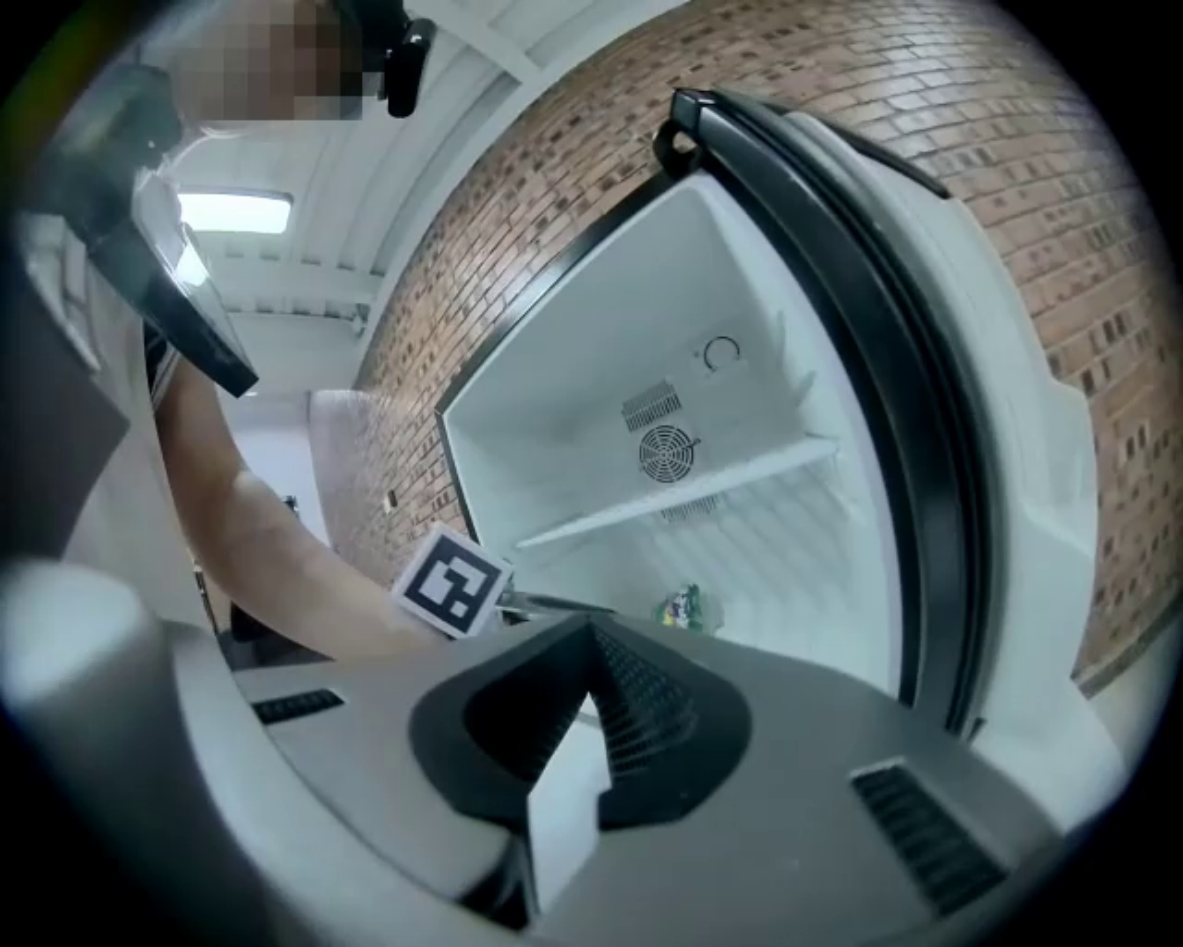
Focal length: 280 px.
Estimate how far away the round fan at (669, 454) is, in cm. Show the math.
True size ≈ 7.7 cm
Endpoints: (640, 454), (694, 454)
Apparent size = 694 - 640 = 54 px
Depth = focal length × true size / apparent size = 280 × 7.7 / 54 = 39.9 cm
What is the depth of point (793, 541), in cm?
29.9
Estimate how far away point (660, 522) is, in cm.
41.1
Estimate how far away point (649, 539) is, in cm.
42.4
